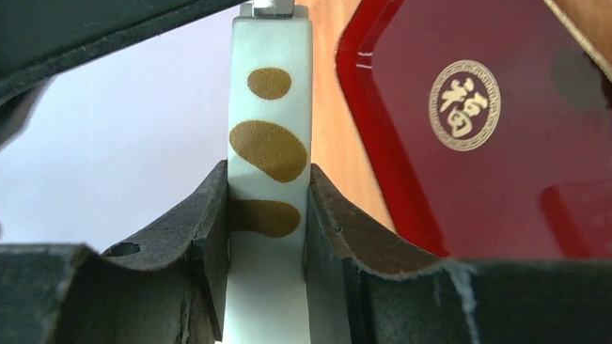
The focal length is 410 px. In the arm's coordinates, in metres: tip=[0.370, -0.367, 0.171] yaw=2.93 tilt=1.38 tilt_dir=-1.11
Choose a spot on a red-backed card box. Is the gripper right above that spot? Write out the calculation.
Red-backed card box: at (494, 114)
Where the gripper would land: (558, 160)
Error right in the image ≈ -0.037 m
Error up in the image ≈ 0.022 m
Image right, in the arm's axes = (cos(yaw), sin(yaw)) = (cos(2.93), sin(2.93)) = (-0.978, 0.210)
Image up, in the arm's axes = (-sin(yaw), cos(yaw)) = (-0.210, -0.978)
Move = error right × image right + error up × image up = -0.037 × (-0.978, 0.210) + 0.022 × (-0.210, -0.978) = (0.032, -0.029) m
Target = tip + move = (0.370, -0.367) + (0.032, -0.029) = (0.402, -0.396) m
Length of the move = √(0.032² + (-0.029)²) = 0.043 m
Lined up (within 0.02 m)? 0.043 ≥ 0.02, so no
